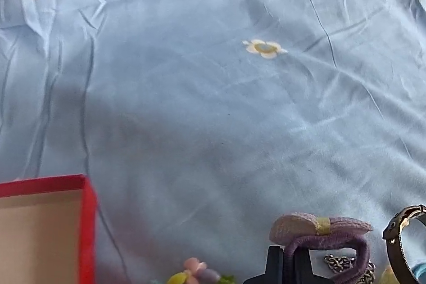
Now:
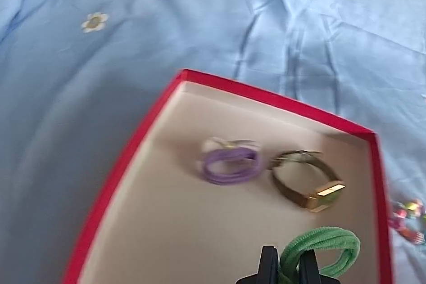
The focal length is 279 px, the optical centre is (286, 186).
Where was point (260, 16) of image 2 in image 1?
[13, 56]
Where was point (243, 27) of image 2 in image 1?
[1, 80]
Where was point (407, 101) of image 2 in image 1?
[204, 67]
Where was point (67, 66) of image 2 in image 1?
out of view
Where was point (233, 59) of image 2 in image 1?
out of view
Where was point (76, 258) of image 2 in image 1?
out of view
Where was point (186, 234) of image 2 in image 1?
out of view
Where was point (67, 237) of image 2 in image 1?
out of view
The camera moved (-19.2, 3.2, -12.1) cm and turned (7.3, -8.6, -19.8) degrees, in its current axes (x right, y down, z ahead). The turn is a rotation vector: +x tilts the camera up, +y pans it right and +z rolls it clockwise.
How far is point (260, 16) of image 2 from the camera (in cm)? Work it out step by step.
Match in image 1: (13, 56)
Lens distortion: too large to triangulate
Depth ≈ 36.9 cm
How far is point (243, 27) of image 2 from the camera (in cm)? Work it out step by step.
Match in image 1: (1, 80)
Lens distortion: too large to triangulate
Depth ≈ 36.5 cm
